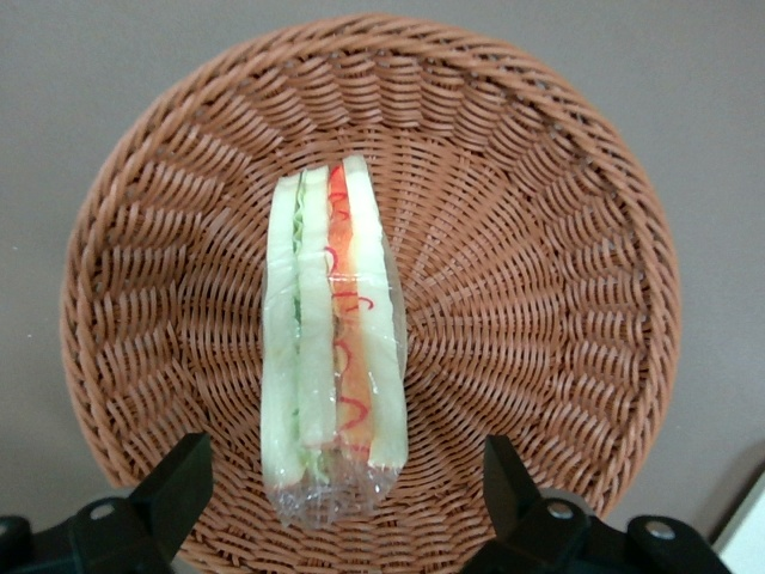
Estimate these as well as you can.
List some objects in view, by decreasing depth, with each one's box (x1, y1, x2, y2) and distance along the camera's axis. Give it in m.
brown wicker basket: [61, 16, 679, 573]; 0.257 m
wrapped sandwich: [261, 155, 408, 526]; 0.150 m

